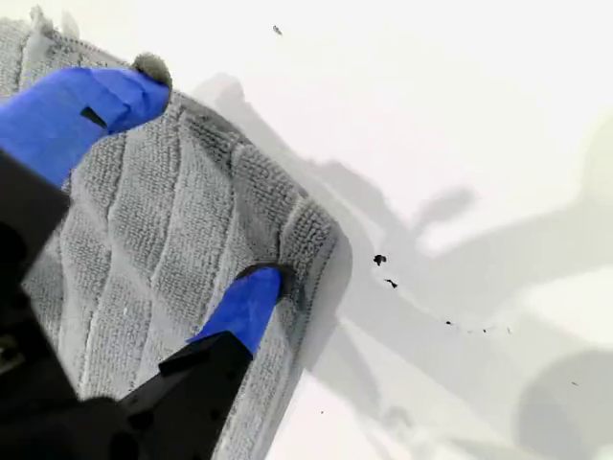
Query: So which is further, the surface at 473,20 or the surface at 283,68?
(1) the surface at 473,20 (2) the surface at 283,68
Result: 2
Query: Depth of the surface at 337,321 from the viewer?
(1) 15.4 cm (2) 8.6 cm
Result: 1
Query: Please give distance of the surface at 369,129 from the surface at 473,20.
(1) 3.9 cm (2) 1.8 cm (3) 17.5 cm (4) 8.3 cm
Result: 1
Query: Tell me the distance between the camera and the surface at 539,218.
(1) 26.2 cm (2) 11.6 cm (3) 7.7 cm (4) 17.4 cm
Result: 2
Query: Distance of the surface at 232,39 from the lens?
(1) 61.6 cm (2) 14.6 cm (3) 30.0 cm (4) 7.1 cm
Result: 2
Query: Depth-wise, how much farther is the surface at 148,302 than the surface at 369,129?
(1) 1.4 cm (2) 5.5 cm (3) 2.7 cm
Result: 2
